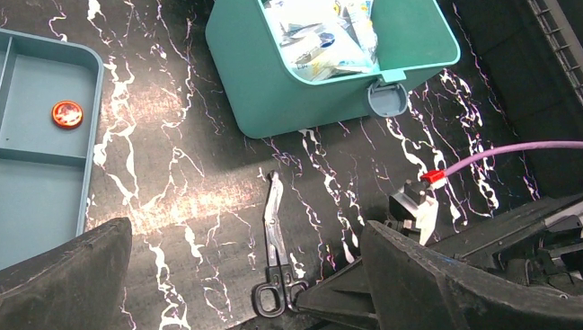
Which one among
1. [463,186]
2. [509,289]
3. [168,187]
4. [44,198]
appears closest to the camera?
[509,289]

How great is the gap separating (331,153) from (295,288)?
0.162 meters

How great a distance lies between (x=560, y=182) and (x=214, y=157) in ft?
1.657

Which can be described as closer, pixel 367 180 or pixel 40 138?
pixel 40 138

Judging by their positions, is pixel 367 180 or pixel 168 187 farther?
pixel 367 180

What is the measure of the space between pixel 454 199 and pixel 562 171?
0.183 meters

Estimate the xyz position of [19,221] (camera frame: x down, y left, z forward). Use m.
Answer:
(0.046, 0.221, 0.290)

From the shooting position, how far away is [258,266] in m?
0.373

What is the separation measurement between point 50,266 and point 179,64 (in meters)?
0.353

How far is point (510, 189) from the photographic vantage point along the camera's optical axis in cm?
58.6

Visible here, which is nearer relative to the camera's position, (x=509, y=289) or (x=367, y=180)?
(x=509, y=289)

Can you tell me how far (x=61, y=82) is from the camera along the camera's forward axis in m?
0.343

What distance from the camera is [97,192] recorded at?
32.8 cm

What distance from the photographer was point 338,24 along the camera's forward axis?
1.346 ft

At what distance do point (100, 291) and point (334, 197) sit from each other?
34.5 centimetres

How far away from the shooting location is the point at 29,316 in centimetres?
7.5

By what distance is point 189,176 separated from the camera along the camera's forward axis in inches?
14.65

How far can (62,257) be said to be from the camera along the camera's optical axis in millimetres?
94

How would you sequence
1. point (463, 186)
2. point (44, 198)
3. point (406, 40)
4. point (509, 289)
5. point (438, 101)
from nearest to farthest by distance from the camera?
1. point (509, 289)
2. point (44, 198)
3. point (406, 40)
4. point (463, 186)
5. point (438, 101)

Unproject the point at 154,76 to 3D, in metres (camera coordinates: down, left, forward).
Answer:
(-0.091, 0.141, 0.391)

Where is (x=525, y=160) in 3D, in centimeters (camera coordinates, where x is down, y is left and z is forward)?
(-0.6, -35.3, 62.5)

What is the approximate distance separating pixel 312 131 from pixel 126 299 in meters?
0.267

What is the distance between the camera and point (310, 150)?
449 mm
